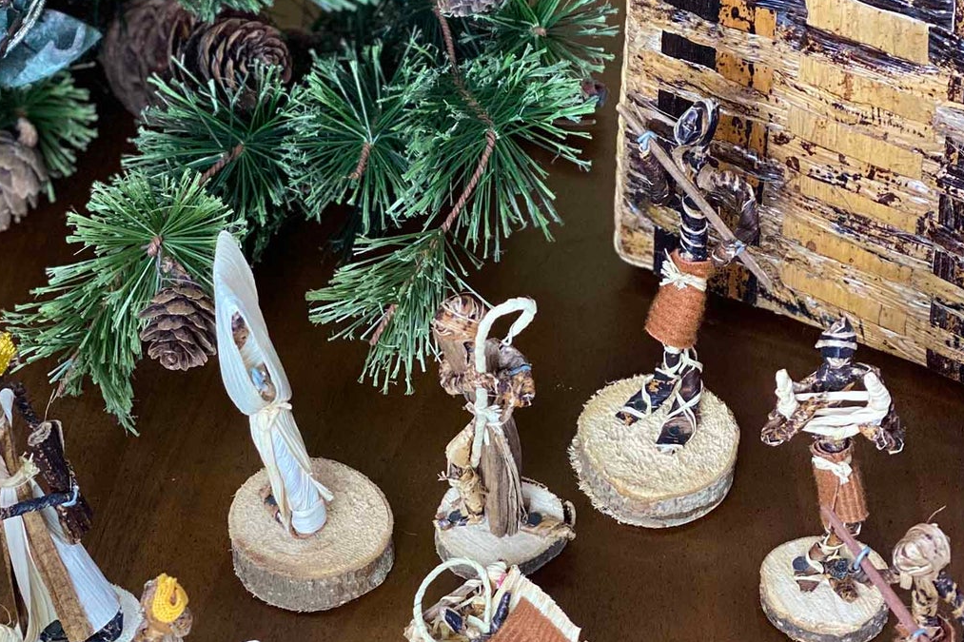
(1) Can you tell how far the surface at (956,263) is from the camera in centimetres? Roughly is fine.
Solution: 70 cm from the camera.
(2) distance from the figurine with brown skirt at (673,407) to the surface at (670,507) in centimetres? Roughly is fine.
Solution: It comes to 3 cm.
(3) Give the depth of the figurine with brown skirt at (673,407) relative to the camera. [centimetres] Roughly is fine.
Solution: I'd estimate 70 cm.
(4) At what distance from the camera does the surface at (616,263) appear in centimetres? Roughly is fine.
Solution: Somewhere near 76 cm.
